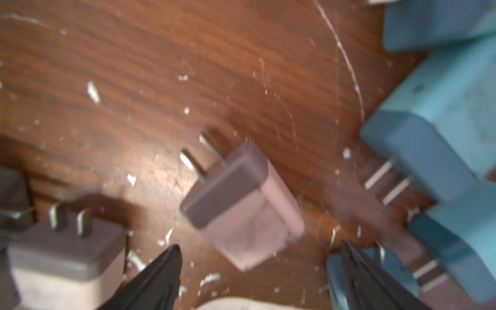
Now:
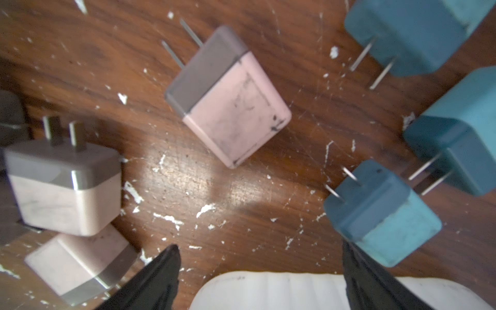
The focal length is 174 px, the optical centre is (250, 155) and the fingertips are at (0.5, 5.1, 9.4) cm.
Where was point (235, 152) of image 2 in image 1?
[248, 259]
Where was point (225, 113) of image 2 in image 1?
[240, 228]
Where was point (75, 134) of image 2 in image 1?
[82, 224]
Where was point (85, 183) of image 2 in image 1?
[90, 274]
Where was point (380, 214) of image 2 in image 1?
out of view
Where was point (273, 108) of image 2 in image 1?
[288, 225]
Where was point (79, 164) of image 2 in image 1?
[85, 257]
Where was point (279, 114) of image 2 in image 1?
[293, 229]
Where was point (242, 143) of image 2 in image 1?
[256, 252]
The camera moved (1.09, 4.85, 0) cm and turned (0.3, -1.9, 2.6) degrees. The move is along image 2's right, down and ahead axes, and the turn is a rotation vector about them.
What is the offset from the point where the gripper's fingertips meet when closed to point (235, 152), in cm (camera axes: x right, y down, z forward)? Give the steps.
Match in image 1: (248, 259)
Lens distortion: small
Corrected for the turn = (248, 259) rotated by (-0.3, 1.9, -2.6) degrees = (259, 260)
Parallax in y = 260 − 152 = 108 px
Pixels from centre = 260 − 155 = 105 px
Depth = (focal length × move down − pixels from centre × move ahead) ÷ parallax = (174 × 4.85 − 105 × 0) ÷ 108 = (843.9 − 0) ÷ 108 = 843.9 ÷ 108 = 7.8 cm
Right of the camera = (x − centre x) × depth ÷ focal length = (235 − 250) × 7.8 ÷ 174 = -0.7 cm
Down from the camera = (y − centre y) × depth ÷ focal length = (152 − 155) × 7.8 ÷ 174 = -0.1 cm
From the fingertips = (right, down, depth) − fingertips = (-0.7, -0.1, 7.8) − (0.5, 5.1, 9.4) = (-1.2, -5.2, -1.6) cm
Would the fingertips close on that exact spot? no
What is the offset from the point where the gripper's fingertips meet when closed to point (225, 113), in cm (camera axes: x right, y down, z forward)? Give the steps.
Match in image 1: (240, 228)
Lens distortion: small
Corrected for the turn = (240, 228) rotated by (-0.3, 1.9, -2.6) degrees = (249, 229)
Parallax in y = 229 − 113 = 116 px
Pixels from centre = 229 − 155 = 74 px
Depth = (focal length × move down − pixels from centre × move ahead) ÷ parallax = (174 × 4.85 − 74 × 0) ÷ 116 = (843.9 − 0) ÷ 116 = 843.9 ÷ 116 = 7.3 cm
Right of the camera = (x − centre x) × depth ÷ focal length = (225 − 250) × 7.3 ÷ 174 = -1.0 cm
Down from the camera = (y − centre y) × depth ÷ focal length = (113 − 155) × 7.3 ÷ 174 = -1.8 cm
From the fingertips = (right, down, depth) − fingertips = (-1.0, -1.8, 7.3) − (0.5, 5.1, 9.4) = (-1.5, -6.9, -2.1) cm
Would the fingertips close on that exact spot? no
